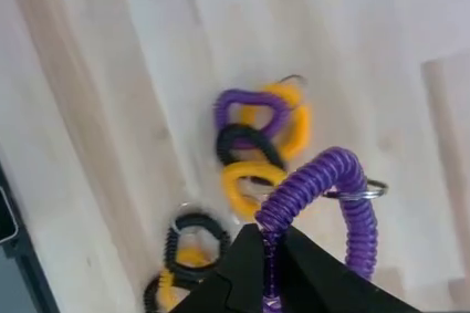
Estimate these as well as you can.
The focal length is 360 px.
(1) Using the camera on the wrist, should the hand be nudged up or down to point right at the purple spring keychain at x=333, y=169?
Options: up | down
Solution: up
(2) If you want to line up with the purple spring keychain at x=333, y=169, is it a left or a right move?
Options: left | right
Solution: right
(3) Please tell me the depth of the purple spring keychain at x=333, y=169 as seen from the camera.
Options: 210 mm | 109 mm | 30 mm | 57 mm
Solution: 109 mm
